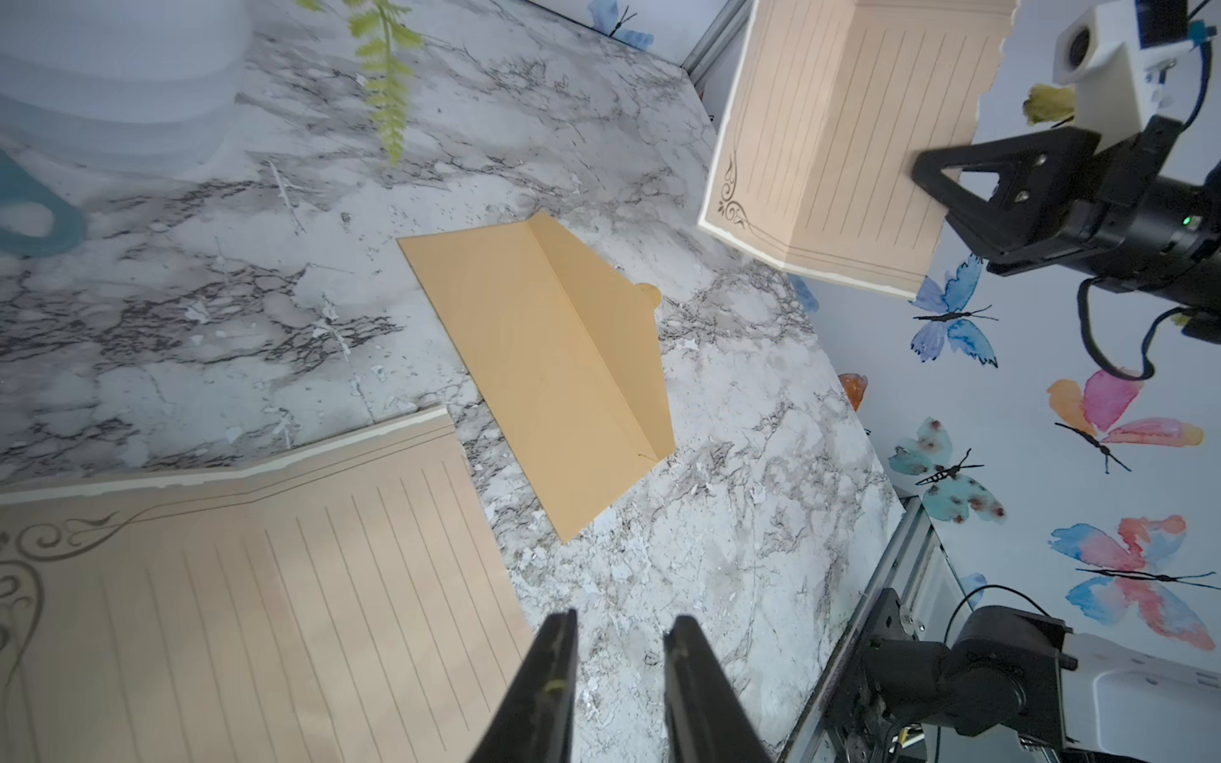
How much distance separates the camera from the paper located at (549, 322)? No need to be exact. Roughly 0.34 m
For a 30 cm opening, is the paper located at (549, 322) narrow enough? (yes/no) Yes
